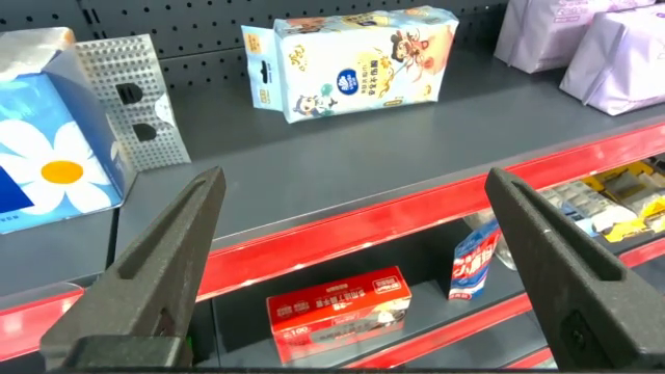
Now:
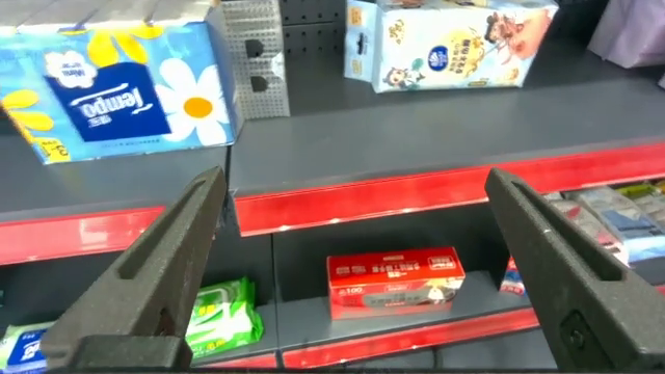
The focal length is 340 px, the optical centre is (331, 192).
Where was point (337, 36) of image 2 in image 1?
[242, 63]
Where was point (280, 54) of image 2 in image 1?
[164, 96]
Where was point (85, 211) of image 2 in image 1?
out of view
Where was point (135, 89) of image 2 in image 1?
out of view
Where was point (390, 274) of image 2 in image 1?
[335, 307]
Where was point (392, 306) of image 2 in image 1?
[343, 338]
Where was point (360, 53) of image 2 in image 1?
[265, 82]
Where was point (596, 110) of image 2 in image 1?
[509, 120]
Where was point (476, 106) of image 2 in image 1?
[394, 127]
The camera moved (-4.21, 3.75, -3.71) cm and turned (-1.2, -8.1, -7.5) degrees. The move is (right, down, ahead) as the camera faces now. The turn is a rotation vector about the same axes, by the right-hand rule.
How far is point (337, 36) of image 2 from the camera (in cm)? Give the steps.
In image 1: (242, 63)
Lens distortion: small
Without the rotation = (242, 63) rotated by (1.2, 8.1, 7.5) degrees = (309, 51)
Shift in x = 309 - 337 = -28 px
Pixels from centre = 309 - 331 = -22 px
Depth = (focal length × move right - pixels from centre × move ahead) / shift = (340 × (-4.21) - (-22) × (-3.71)) / (-28) = (-1431.4 - 81.62) / (-28) = -1513.02 / (-28) = 54.0 cm
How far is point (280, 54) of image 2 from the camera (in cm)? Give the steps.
In image 1: (164, 96)
Lens distortion: small
Without the rotation = (164, 96) rotated by (1.2, 8.1, 7.5) degrees = (233, 77)
Shift in x = 233 - 280 = -47 px
Pixels from centre = 233 - 331 = -98 px
Depth = (focal length × move right - pixels from centre × move ahead) / shift = (340 × (-4.21) - (-98) × (-3.71)) / (-47) = (-1431.4 - 363.58) / (-47) = -1794.98 / (-47) = 38.2 cm
